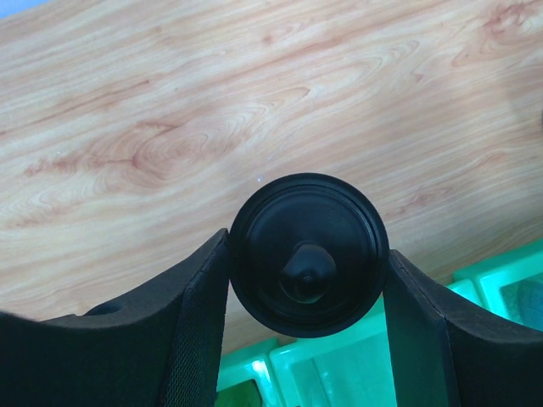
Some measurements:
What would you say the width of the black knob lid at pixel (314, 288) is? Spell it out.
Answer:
Six centimetres
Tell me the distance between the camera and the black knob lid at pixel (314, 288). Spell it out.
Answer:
Eleven centimetres
